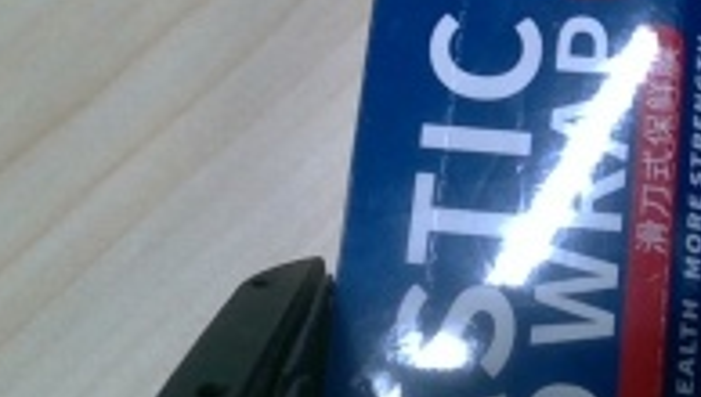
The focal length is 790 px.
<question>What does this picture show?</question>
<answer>A close-up shows a shiny blue box with large white lettering and a red strip with Chinese characters, next to a black gripper finger over a pale wood-grain surface.</answer>
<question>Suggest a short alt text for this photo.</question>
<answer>Blue plastic wrap box beside black gripper</answer>
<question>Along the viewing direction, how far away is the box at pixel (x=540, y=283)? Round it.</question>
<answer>0.09 m or so.</answer>
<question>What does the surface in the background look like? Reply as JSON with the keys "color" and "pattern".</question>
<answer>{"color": "light beige", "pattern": "wood grain"}</answer>
